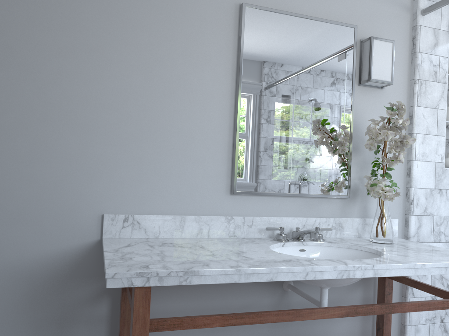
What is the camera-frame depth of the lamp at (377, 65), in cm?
221.3
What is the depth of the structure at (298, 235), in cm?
199.6
